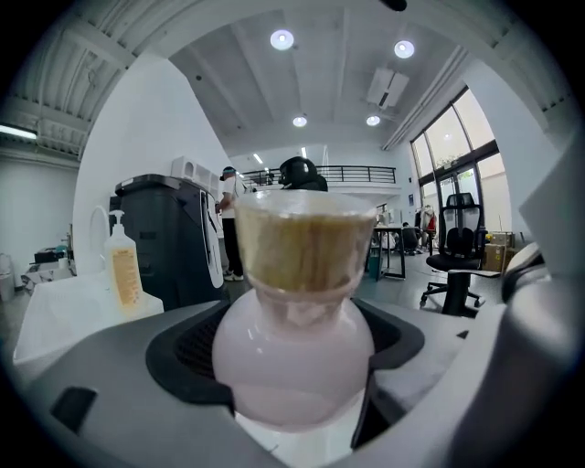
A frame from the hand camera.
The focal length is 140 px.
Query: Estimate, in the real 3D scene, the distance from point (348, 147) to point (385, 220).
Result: Looks like 400.9 cm.
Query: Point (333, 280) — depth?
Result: I'd say 6.2 cm.
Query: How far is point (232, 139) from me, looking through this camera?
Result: I'd say 595.2 cm.
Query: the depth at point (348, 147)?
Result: 572.8 cm, roughly.
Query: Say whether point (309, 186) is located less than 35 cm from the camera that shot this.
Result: No
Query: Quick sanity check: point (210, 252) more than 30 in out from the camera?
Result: Yes
